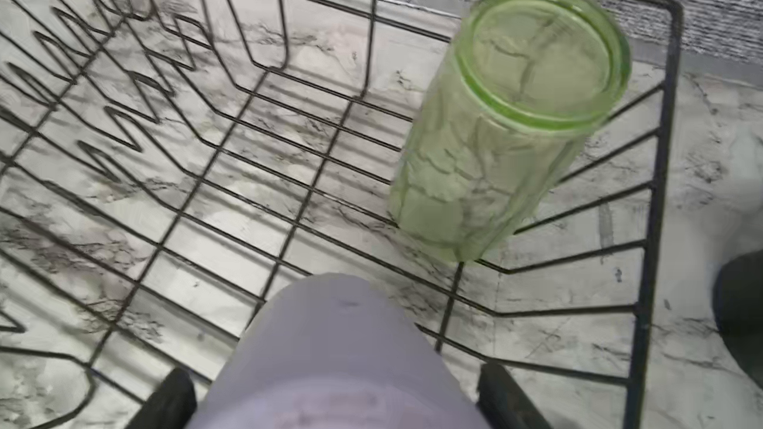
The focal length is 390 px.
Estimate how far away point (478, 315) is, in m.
0.258
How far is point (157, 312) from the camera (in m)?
0.270
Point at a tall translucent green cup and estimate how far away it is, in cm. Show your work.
Pixel: (529, 82)
Edge pixels: (438, 71), (565, 169)
Span in pixels = sqrt((565 - 438)**2 + (169 - 71)**2) = 160 px
Physical span ~ 5.9 cm
Depth = focal length * physical span / span in pixels = 390 * 5.9 / 160 = 14.4 cm
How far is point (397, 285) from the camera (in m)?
0.268
